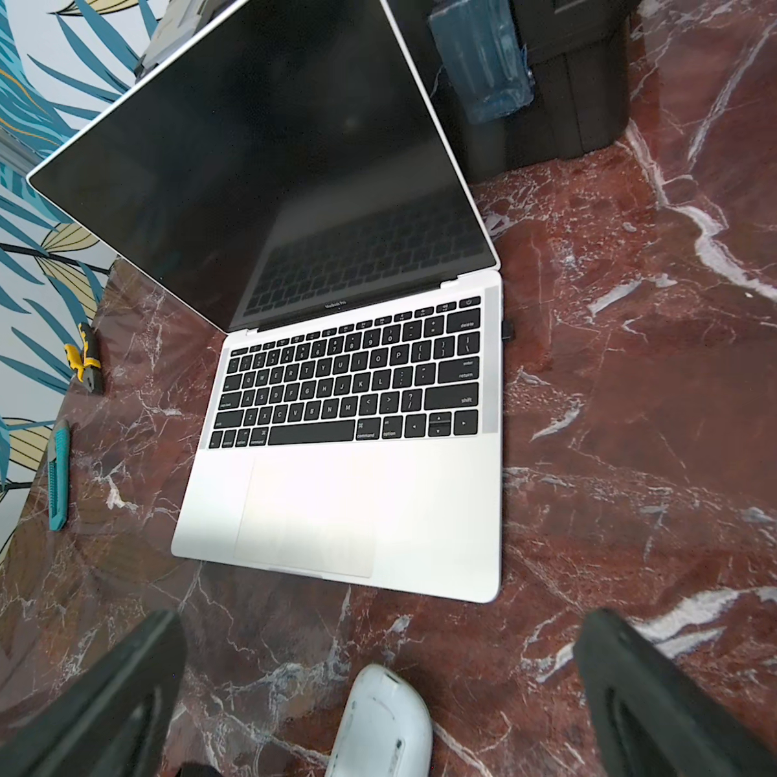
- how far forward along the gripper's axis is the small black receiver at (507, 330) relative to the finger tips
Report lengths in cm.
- 22.8 cm
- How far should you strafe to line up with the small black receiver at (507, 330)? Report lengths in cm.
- 8.8 cm to the right
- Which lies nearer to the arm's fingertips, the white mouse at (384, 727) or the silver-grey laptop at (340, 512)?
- The white mouse
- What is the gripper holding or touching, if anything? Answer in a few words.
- Nothing, it is empty.
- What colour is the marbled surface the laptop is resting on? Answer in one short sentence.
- The surface is dark red with white veins.
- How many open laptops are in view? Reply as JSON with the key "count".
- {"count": 1}
